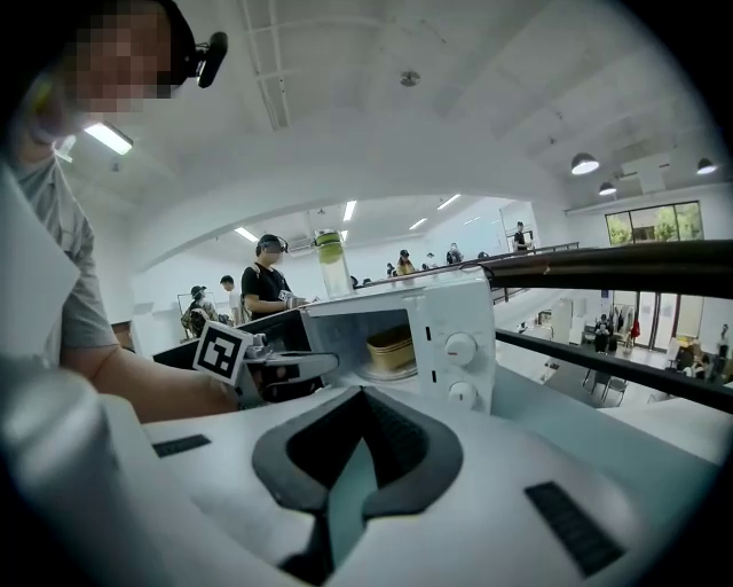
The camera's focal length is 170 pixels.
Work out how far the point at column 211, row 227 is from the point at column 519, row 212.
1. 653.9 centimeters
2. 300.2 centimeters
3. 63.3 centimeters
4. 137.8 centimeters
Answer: 1
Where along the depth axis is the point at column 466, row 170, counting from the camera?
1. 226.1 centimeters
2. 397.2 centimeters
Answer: 1
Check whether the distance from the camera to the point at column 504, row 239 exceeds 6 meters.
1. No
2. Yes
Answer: 1
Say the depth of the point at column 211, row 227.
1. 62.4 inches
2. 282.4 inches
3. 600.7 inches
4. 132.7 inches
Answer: 1
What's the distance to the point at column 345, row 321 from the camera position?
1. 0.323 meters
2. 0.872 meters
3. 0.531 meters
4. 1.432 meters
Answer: 3
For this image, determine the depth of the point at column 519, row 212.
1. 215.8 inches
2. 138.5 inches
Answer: 2
